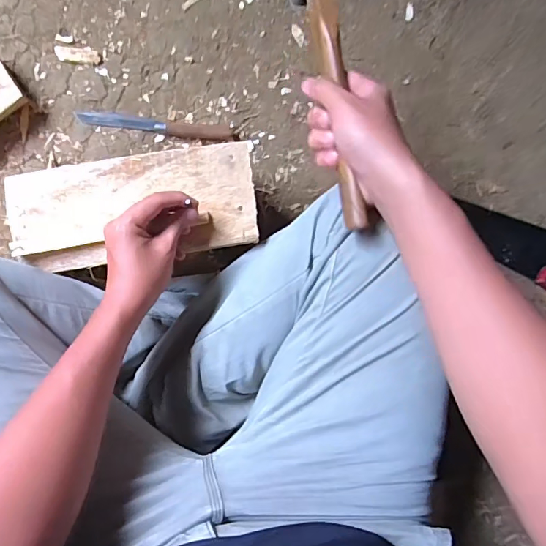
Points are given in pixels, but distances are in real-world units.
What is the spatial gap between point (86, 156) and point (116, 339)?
31.9 centimetres

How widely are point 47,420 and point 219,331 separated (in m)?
0.204

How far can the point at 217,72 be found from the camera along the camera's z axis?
2.145ft

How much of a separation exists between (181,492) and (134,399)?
5.11 inches

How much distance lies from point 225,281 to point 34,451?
0.902ft

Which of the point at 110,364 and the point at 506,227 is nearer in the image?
the point at 110,364

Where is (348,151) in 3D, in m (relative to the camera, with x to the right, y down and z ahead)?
(0.063, -0.104, 0.412)

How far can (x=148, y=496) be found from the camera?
1.349ft

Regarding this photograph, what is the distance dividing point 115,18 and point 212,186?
1.017 feet

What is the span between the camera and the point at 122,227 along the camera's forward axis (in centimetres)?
43.2

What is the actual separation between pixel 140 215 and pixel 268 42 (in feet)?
1.269

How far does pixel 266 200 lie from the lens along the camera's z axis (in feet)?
2.215

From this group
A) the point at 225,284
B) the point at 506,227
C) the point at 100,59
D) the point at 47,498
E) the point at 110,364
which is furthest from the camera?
the point at 506,227

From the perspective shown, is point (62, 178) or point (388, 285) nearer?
point (388, 285)

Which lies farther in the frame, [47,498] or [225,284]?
[225,284]

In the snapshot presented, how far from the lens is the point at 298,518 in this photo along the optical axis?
0.411 metres

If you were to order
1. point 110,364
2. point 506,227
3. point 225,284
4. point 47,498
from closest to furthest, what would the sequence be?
1. point 47,498
2. point 110,364
3. point 225,284
4. point 506,227

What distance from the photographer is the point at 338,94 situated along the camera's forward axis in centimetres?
41.2

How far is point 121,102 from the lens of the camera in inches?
24.32

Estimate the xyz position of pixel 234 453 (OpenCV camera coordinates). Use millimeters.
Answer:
(-38, 173, 439)

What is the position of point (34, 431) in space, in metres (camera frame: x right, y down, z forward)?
(-0.185, 0.123, 0.336)

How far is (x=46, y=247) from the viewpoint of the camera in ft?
1.575

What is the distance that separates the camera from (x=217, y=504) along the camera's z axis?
397 mm
